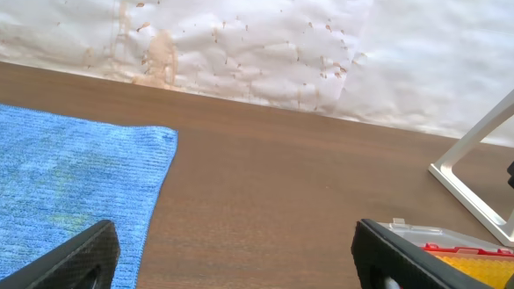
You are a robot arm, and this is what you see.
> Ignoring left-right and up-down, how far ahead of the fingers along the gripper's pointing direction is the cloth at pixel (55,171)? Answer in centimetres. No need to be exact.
19
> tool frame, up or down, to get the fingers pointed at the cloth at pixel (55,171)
down
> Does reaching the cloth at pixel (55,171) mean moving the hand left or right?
left
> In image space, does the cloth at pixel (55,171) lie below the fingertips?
no
